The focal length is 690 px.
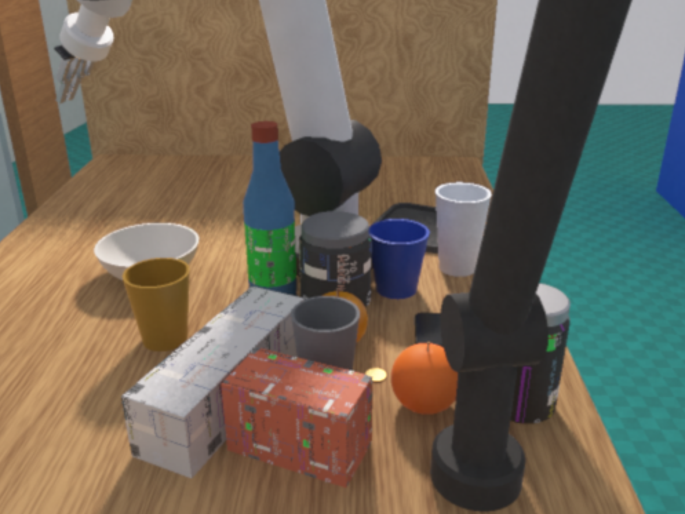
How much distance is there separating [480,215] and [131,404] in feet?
1.641

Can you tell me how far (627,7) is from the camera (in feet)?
1.138

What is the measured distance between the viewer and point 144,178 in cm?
128.1

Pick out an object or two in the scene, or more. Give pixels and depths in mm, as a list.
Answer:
- cup (461, 226): 891 mm
- bottle (269, 217): 783 mm
- box (195, 378): 615 mm

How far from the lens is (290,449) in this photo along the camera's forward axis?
597 millimetres

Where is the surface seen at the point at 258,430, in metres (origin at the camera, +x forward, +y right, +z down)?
(0.603, -0.074, 0.152)

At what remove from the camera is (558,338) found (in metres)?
0.618

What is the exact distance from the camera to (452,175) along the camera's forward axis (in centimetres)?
129.0

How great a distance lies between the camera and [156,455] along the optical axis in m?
0.607

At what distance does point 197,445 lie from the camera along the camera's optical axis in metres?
0.598

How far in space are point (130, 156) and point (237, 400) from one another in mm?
932

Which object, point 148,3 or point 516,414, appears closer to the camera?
point 516,414

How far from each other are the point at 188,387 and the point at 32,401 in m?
0.203

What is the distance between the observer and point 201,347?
65.8cm

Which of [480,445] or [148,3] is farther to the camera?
[148,3]

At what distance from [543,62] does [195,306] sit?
59.9 cm

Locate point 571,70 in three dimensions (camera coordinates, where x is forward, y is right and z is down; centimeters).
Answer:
(36.1, 12.0, -9.8)
